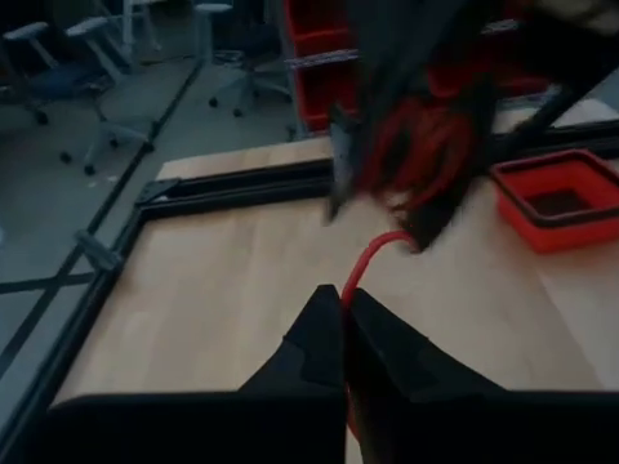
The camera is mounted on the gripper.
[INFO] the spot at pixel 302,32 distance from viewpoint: 1.72 metres.
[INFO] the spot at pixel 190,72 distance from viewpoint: 3.99 metres.
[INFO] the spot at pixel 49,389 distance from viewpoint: 0.39 metres.
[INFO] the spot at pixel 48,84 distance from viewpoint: 2.51 metres.
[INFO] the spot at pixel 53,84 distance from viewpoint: 2.49 metres.
